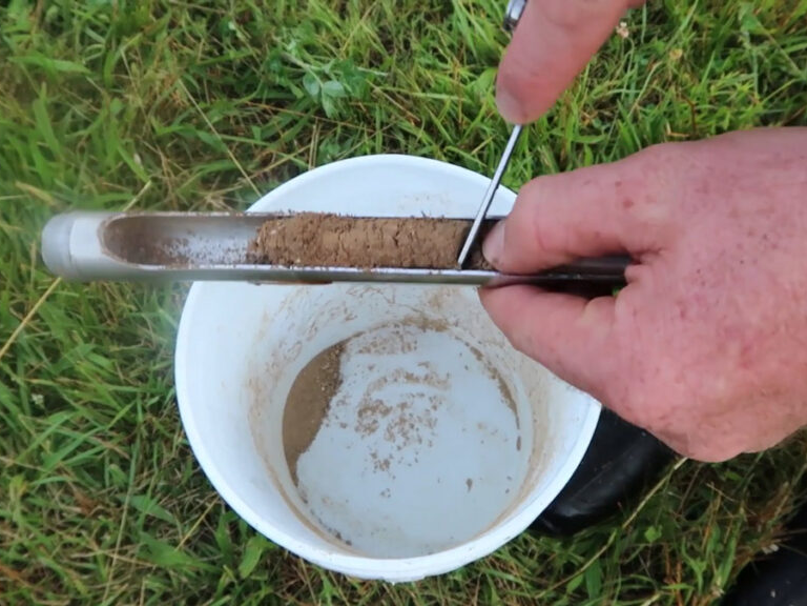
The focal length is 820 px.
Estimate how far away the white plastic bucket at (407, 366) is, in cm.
47.1
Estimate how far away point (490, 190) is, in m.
0.318
